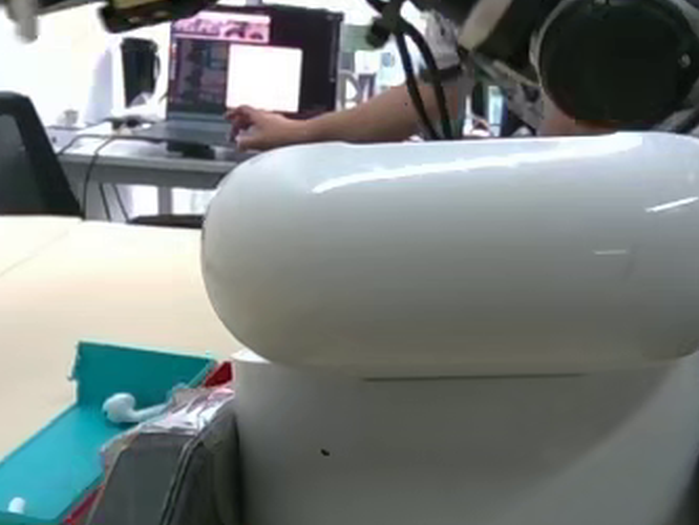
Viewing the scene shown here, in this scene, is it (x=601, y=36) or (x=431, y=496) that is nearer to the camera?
(x=431, y=496)

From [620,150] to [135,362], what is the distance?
13.72 inches

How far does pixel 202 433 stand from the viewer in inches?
3.32

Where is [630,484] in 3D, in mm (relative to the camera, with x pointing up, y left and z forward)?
(-22, -28, 80)

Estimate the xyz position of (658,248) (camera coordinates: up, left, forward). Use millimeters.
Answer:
(1, -26, 72)

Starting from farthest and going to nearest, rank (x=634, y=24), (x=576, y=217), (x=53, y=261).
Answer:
(x=53, y=261) → (x=634, y=24) → (x=576, y=217)

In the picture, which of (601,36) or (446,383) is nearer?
(446,383)

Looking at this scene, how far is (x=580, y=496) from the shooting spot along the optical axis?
0.266 feet

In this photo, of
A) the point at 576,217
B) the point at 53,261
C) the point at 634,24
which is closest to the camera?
the point at 576,217

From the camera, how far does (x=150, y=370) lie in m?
0.393

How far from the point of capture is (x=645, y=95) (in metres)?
0.344

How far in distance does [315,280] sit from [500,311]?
1.7cm

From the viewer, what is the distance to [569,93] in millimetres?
351

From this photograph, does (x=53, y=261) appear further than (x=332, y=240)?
Yes

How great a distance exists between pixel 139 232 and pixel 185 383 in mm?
437

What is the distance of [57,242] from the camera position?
74.5 cm

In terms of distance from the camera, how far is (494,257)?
0.072 m

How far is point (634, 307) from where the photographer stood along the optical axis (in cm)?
7.3

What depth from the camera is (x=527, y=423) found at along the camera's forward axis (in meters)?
0.082

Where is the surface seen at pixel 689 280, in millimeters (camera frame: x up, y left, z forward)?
(-2, -30, 72)

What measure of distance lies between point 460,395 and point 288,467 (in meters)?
0.020

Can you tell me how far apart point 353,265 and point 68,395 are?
389 millimetres
